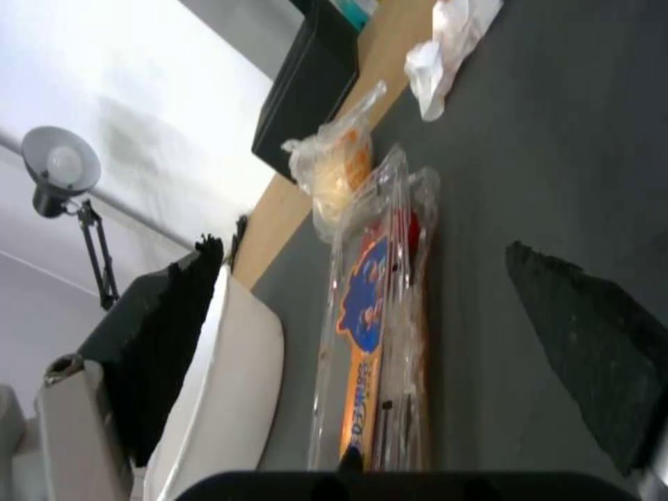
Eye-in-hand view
For the point at (x=151, y=229) and the point at (x=411, y=278), whose distance to the camera is larger? Tell me briefly. Answer: The point at (x=151, y=229), by depth.
For the point at (x=351, y=286) and the point at (x=112, y=143), whose distance to the camera is larger? Tell me briefly. Answer: The point at (x=112, y=143), by depth.
For the point at (x=611, y=136) and the point at (x=545, y=47), whose distance to the camera is larger? Tell me briefly. Answer: The point at (x=545, y=47), by depth.
